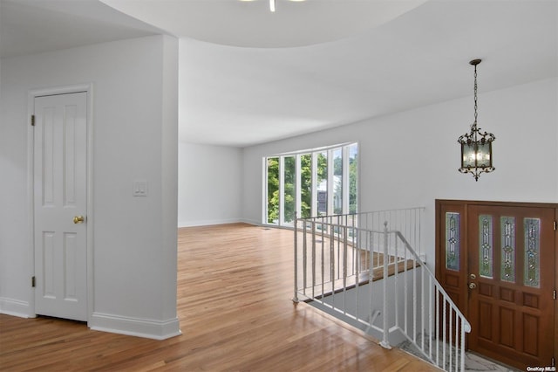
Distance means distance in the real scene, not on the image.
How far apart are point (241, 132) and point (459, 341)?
5.59 m

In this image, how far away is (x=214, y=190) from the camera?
873cm

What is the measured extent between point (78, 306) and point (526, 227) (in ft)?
16.4

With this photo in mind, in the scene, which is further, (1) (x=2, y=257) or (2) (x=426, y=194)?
(2) (x=426, y=194)

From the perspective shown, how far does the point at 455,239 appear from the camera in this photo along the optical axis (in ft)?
13.9

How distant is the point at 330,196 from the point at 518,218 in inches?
134

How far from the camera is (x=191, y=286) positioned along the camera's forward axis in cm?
348

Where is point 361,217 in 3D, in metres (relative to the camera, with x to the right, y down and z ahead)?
(1.58, 0.59, 5.46)

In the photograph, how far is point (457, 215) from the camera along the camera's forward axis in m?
4.21

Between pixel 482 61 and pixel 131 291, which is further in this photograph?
pixel 482 61

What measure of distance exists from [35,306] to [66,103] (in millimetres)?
1842

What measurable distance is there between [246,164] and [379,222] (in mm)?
5115

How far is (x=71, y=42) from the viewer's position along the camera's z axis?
2381 millimetres

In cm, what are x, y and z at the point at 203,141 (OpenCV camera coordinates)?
(-209, -124, 789)

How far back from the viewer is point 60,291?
8.20ft

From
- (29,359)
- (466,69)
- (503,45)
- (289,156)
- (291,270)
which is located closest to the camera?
(29,359)

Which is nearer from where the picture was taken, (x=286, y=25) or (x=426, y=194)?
(x=286, y=25)

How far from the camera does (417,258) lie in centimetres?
239

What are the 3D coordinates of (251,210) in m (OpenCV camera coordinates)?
(-0.87, 0.76, 8.99)

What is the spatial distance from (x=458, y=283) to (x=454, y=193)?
132 cm

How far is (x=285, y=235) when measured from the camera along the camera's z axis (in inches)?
281

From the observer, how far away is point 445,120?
4336 millimetres

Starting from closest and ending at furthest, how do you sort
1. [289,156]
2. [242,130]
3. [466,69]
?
[466,69], [242,130], [289,156]
